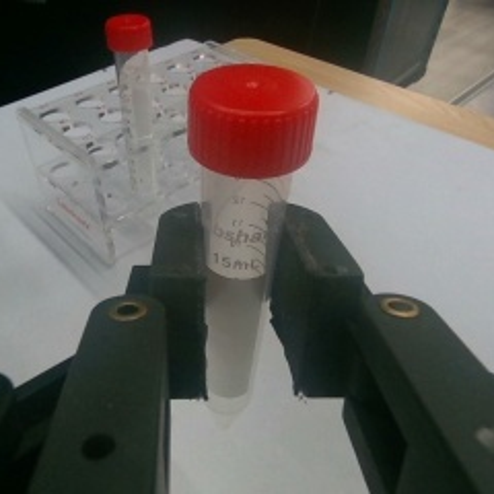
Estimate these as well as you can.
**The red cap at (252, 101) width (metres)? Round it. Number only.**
0.02

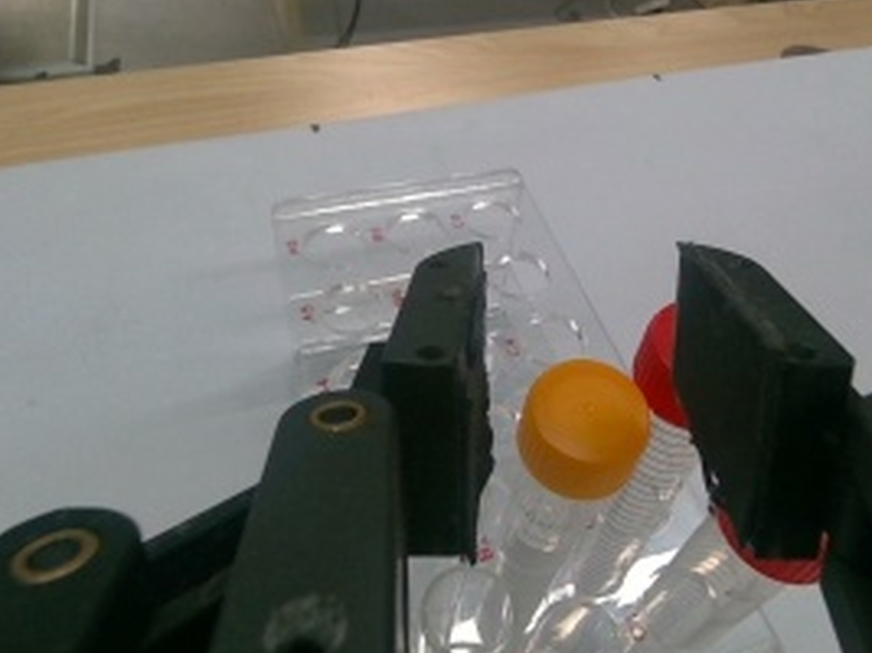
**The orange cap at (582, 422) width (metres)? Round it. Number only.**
0.02

